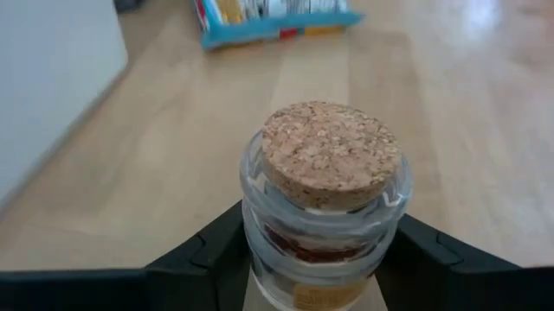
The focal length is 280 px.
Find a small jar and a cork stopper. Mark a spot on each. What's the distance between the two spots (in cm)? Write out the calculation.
Small jar: at (318, 246), depth ~ 5.9 cm
Cork stopper: at (331, 149), depth ~ 5.9 cm
Difference across the image ~ 2.1 cm
Depth difference = 5.9 - 5.9 = 0.0 cm
Distance = sqrt(difference across the image**2 + depth difference**2) = sqrt(2.1**2 + 0.0**2) = 2.1 cm
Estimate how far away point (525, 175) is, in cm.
14.8
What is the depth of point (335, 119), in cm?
6.6
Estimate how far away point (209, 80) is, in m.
0.18
